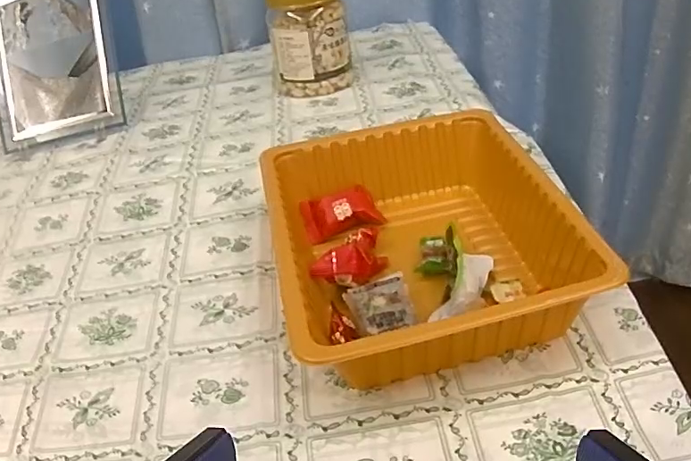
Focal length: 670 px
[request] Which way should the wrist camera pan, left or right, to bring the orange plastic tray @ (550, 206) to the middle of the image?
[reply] Right.
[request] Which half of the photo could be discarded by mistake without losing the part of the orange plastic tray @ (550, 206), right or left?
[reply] Left.
